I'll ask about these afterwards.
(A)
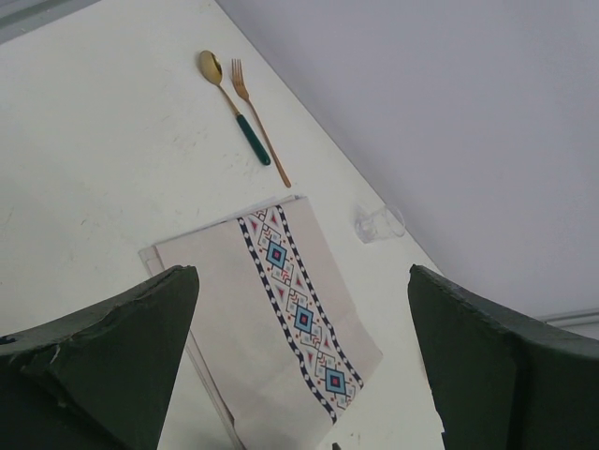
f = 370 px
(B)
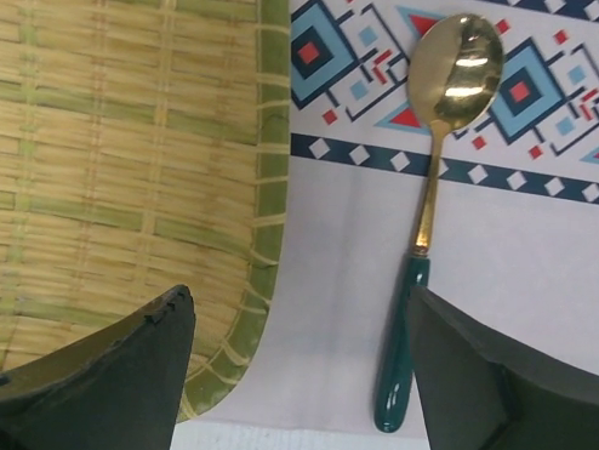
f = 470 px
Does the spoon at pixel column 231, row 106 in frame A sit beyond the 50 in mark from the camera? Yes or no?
No
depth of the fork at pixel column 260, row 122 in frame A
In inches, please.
23.0 in from the camera.
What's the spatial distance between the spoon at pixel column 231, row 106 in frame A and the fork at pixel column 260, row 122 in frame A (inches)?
I get 2.2 in.
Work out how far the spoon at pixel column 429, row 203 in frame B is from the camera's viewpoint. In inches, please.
8.3 in or so.
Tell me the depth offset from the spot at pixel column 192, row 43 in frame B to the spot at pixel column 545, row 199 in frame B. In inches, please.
1.2 in farther.
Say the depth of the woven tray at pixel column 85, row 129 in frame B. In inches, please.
About 7.7 in from the camera.
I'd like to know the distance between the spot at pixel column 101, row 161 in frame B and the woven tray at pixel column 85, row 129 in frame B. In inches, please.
They're about 0.6 in apart.
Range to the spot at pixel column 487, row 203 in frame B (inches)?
I'd say 8.4 in.
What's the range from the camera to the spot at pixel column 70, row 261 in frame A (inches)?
12.8 in, roughly.
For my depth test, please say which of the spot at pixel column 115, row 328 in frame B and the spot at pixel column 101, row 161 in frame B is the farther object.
The spot at pixel column 101, row 161 in frame B, by depth.
